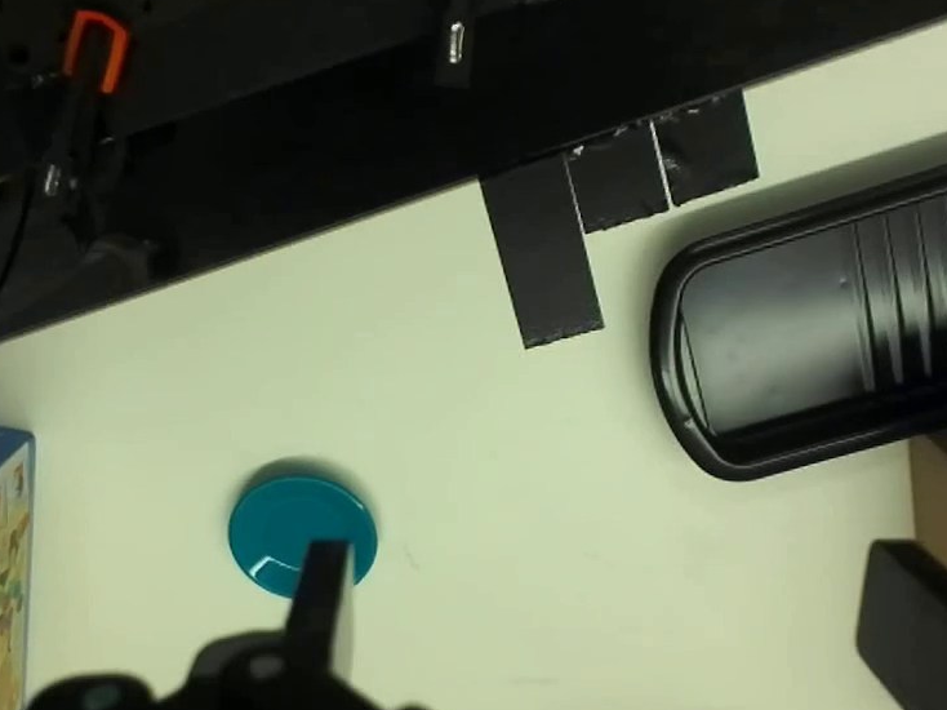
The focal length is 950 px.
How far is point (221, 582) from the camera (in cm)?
65.6
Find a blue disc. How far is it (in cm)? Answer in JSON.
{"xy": [294, 522], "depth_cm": 62.5}
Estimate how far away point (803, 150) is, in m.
0.53
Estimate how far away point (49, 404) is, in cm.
61.9
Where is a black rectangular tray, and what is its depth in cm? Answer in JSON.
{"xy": [778, 333], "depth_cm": 56.4}
